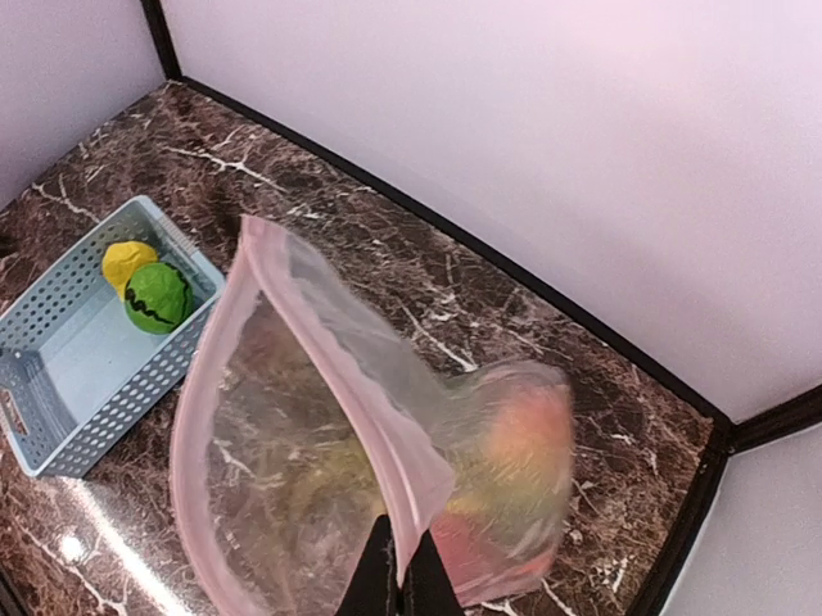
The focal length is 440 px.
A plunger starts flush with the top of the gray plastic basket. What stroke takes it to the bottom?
8.1cm
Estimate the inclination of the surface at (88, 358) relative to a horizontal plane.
0°
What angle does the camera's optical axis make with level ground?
61°
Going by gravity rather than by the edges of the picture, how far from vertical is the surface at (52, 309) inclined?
6°
